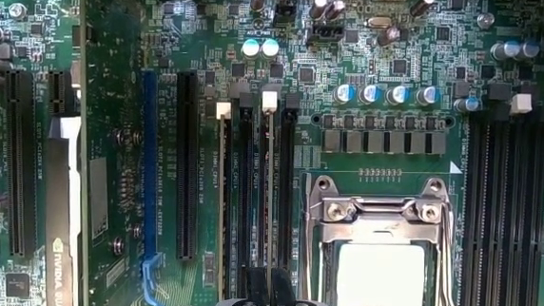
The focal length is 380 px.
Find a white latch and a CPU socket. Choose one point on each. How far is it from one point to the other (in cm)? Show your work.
White latch: pixel (269, 102), depth ~ 16.5 cm
CPU socket: pixel (379, 260), depth ~ 18.2 cm
Difference in the image plane ~ 9.3 cm
Depth difference = 18.2 - 16.5 = 1.7 cm
Straight-line distance = sqrt(difference in the image plane**2 + depth difference**2) = sqrt(9.3**2 + 1.7**2) = 9.5 cm
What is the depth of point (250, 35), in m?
0.182
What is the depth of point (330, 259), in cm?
18.3
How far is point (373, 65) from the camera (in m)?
0.183
